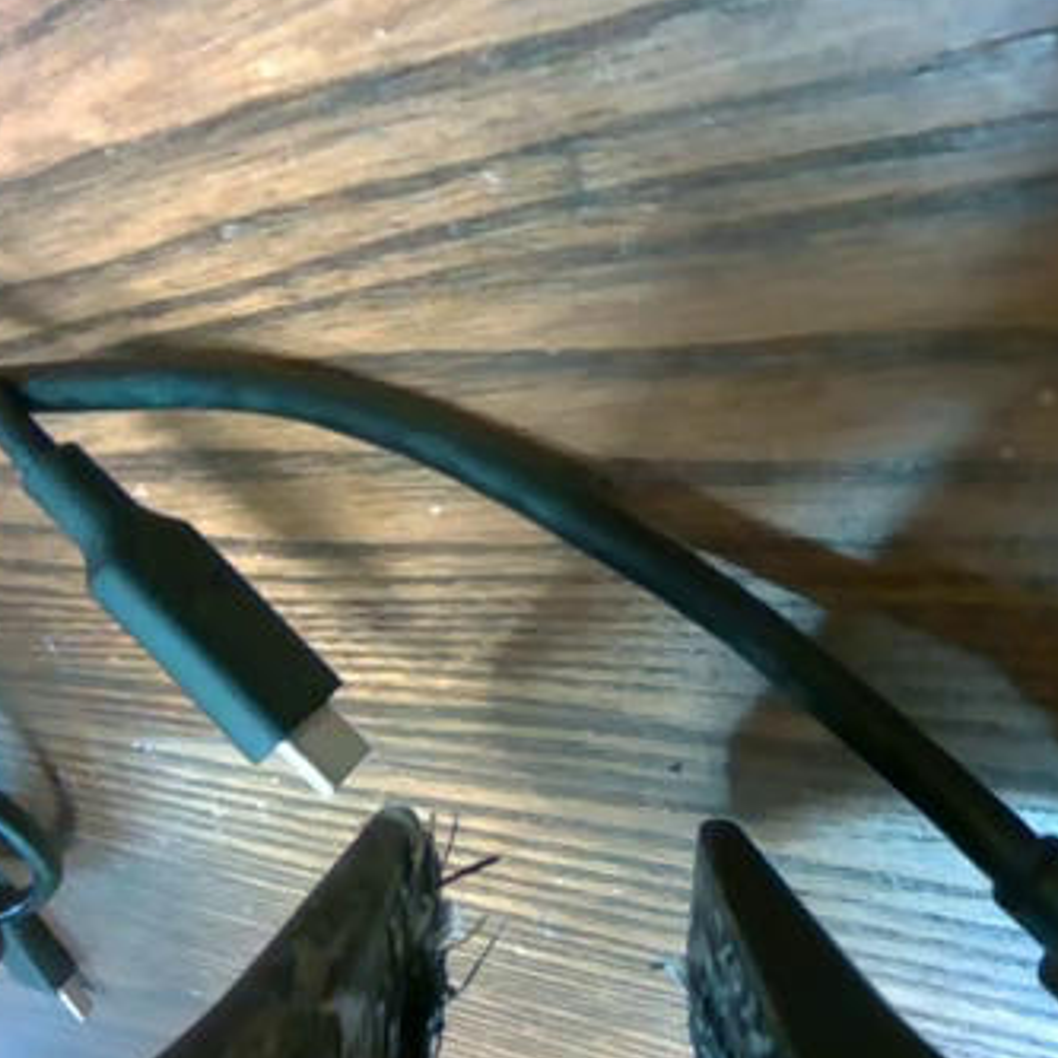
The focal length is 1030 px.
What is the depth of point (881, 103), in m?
0.059
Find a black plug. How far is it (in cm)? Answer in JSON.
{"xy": [217, 637], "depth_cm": 8.9}
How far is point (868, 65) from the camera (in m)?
0.058
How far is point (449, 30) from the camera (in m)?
0.068
